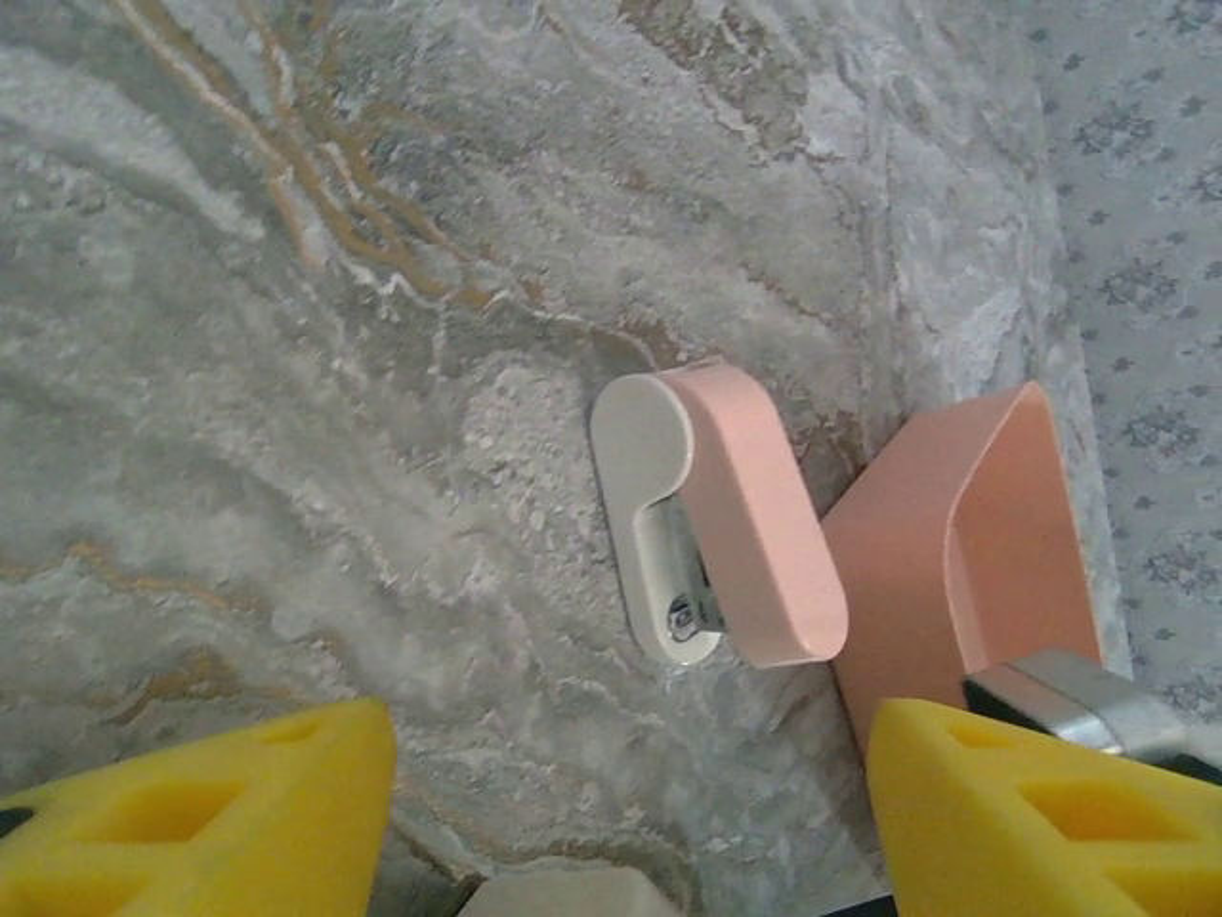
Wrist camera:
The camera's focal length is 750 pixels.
Query: Jaw opening for the stapler at pixel column 736, row 505?
Result: 4.2 cm
Query: Quick question, how long is the stapler at pixel column 736, row 505?
Result: 6.0 cm
Query: Tell me which of the tabletop at pixel column 289, row 383 and the salmon tray at pixel column 974, row 554 sits nearer to the lens.
Result: the tabletop
Query: How far from the camera would you say the stapler at pixel column 736, row 505 is?
Result: 14.3 cm
